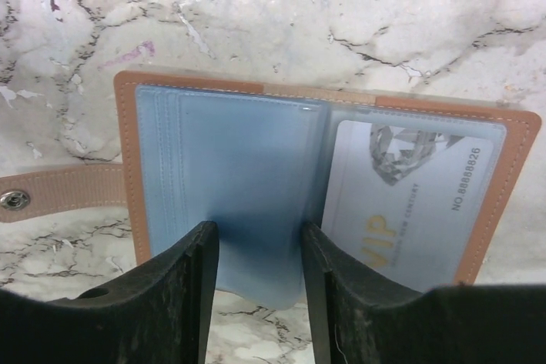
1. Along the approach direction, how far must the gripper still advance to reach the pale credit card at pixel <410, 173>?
Around 0.6 centimeters
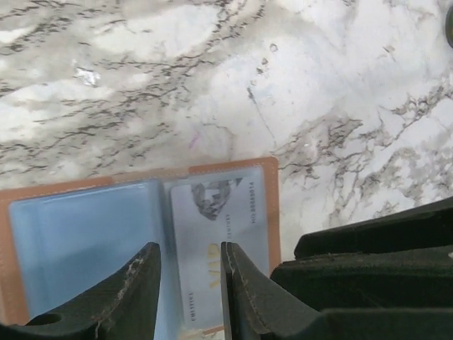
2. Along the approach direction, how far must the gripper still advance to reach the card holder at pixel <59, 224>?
Around 2.0 centimeters
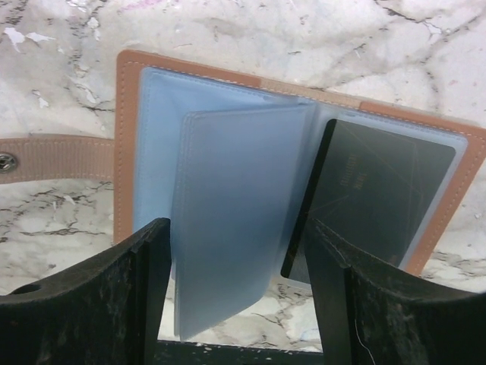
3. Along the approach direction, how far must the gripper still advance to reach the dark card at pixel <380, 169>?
Around 1.7 centimeters
